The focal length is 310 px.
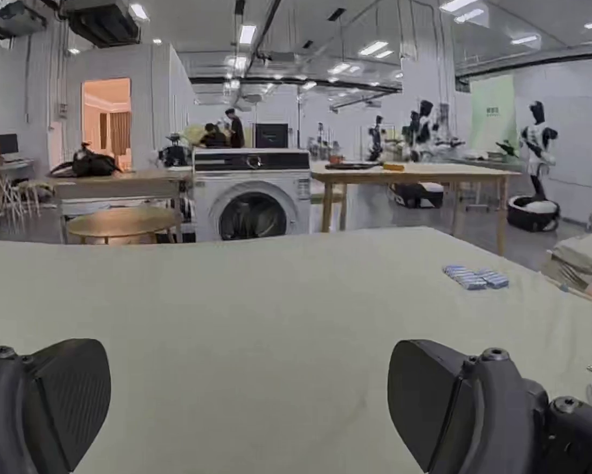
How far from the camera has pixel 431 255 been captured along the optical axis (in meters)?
0.89

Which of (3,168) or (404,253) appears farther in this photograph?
(3,168)

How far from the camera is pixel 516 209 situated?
10.534 feet

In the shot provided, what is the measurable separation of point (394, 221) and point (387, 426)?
3.88 m

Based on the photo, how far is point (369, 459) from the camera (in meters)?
0.27

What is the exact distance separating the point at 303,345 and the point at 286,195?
1108mm

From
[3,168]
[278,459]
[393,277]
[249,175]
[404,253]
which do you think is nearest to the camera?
[278,459]

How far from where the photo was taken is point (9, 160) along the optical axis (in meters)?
3.45

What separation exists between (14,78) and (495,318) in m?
7.17

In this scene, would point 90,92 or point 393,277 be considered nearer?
point 393,277

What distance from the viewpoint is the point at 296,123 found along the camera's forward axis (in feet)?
25.65

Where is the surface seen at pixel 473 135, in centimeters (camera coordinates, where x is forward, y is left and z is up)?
(472.1, -320.9, 167.3)

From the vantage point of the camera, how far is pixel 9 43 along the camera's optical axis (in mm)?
3277

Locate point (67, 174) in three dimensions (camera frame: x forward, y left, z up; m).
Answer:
(1.379, 1.292, 0.332)

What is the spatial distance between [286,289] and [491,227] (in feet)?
12.13

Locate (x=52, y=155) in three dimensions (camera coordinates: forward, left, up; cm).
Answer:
(445.4, 464.7, 148.1)

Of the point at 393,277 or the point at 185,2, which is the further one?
the point at 185,2

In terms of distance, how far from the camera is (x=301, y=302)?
0.62 m

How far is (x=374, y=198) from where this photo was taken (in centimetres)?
557.4

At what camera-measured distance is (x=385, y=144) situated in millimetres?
6552

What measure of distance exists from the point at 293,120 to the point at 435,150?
469.2 centimetres

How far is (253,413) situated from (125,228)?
1.49 m

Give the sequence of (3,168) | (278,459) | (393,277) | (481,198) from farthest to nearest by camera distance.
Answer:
1. (481,198)
2. (3,168)
3. (393,277)
4. (278,459)
